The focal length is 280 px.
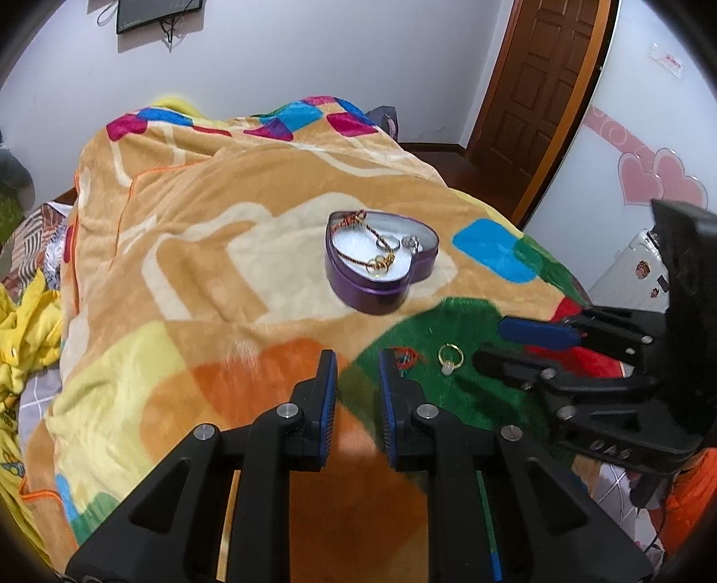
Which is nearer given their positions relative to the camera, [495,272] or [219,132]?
[495,272]

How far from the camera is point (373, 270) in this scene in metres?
0.210

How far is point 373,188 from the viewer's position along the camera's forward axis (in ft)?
1.056

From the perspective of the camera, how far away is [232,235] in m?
0.243

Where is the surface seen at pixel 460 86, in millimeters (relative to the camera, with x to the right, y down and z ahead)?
(741, -1478, 1513)

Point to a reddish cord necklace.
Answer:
(363, 233)

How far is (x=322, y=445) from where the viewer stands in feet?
0.234

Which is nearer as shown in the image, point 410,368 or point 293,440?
point 293,440

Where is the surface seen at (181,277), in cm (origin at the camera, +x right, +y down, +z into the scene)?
(-14.7, -1.0, 19.4)

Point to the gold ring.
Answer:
[449,358]

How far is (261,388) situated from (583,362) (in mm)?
275

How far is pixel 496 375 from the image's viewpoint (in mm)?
136

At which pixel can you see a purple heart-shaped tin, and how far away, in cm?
(367,296), 19.8 cm

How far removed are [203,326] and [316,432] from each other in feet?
0.389

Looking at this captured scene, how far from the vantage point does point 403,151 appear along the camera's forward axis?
622 mm

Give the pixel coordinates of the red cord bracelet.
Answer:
[406, 358]

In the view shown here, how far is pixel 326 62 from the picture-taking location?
1.068 meters

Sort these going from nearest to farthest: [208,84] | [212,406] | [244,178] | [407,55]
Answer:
[212,406] < [244,178] < [208,84] < [407,55]

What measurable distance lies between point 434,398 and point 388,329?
6.1 centimetres

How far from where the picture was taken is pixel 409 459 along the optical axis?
0.065 m

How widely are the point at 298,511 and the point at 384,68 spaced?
1792mm
